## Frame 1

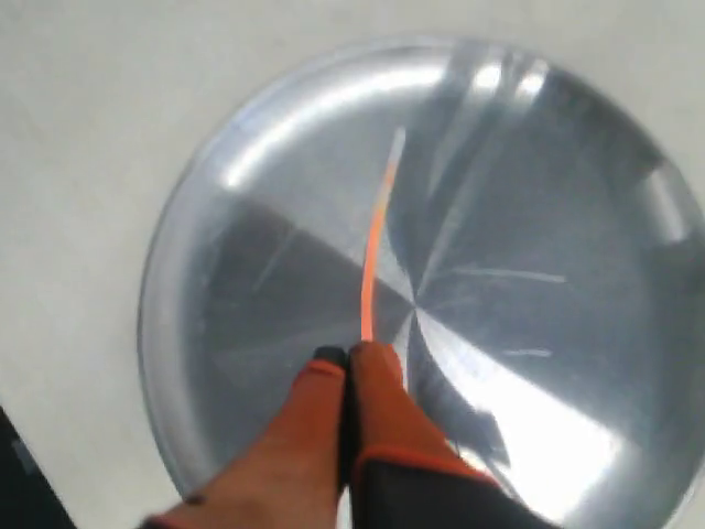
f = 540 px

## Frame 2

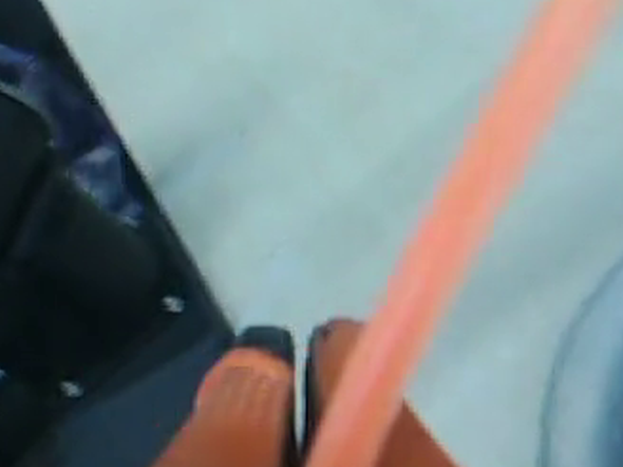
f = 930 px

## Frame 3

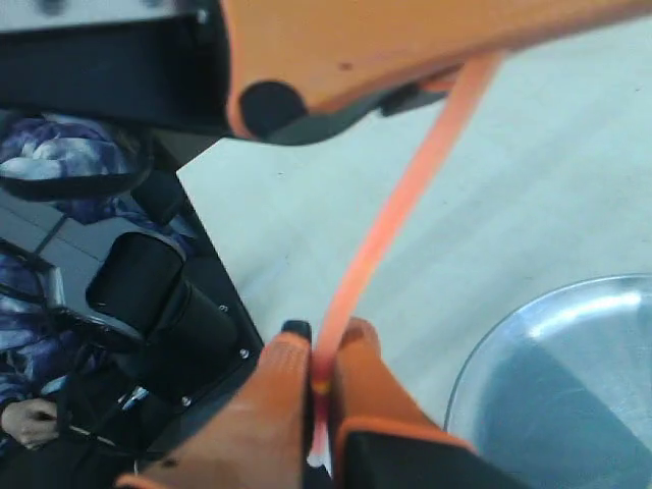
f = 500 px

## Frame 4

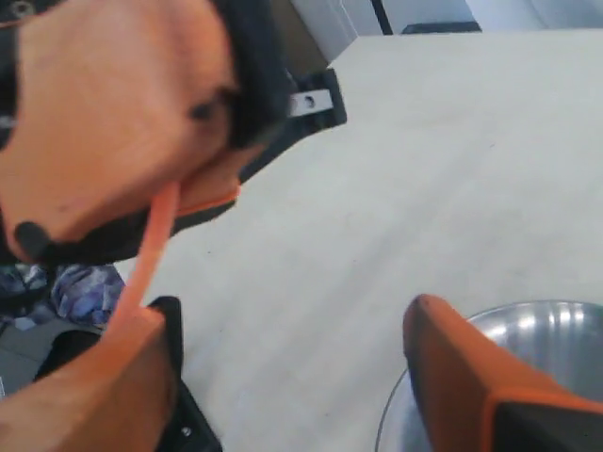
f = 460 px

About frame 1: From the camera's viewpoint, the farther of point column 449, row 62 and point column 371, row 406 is point column 449, row 62.
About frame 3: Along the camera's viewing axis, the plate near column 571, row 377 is 36.8 centimeters out.
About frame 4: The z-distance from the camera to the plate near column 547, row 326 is 39.6 centimeters.
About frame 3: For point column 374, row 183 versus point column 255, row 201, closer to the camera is point column 374, row 183.
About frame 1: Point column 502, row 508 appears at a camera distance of 6.3 centimeters.
